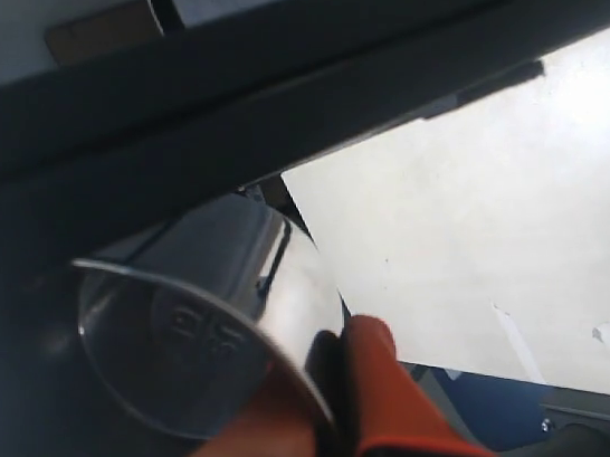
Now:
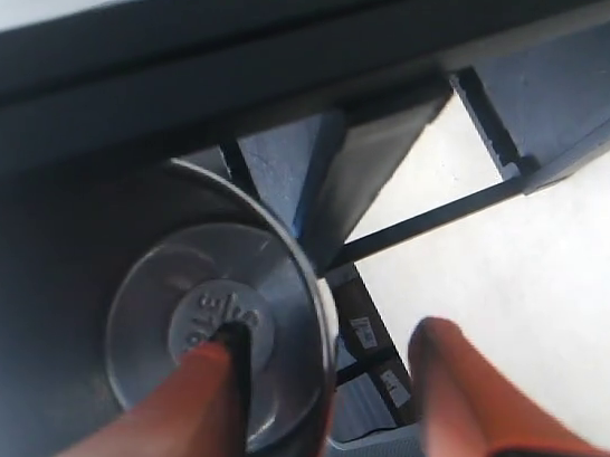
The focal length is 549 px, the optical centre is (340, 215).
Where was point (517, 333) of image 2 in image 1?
[429, 209]
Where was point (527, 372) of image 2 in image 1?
[434, 241]
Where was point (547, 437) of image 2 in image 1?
on the gripper
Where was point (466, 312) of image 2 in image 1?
[379, 188]
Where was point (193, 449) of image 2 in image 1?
on the gripper
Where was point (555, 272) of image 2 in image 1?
[474, 159]
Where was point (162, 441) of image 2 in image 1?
on the gripper
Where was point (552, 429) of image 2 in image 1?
on the gripper
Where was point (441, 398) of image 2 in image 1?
on the gripper
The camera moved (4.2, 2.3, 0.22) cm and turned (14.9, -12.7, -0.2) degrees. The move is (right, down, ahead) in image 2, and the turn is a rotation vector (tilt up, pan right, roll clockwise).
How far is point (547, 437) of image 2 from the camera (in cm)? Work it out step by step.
Match in image 1: it moves with the camera, so can't triangulate
Depth ≈ 7.5 cm
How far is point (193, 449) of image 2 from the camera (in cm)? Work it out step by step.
Match in image 1: it moves with the camera, so can't triangulate
Depth ≈ 7.3 cm
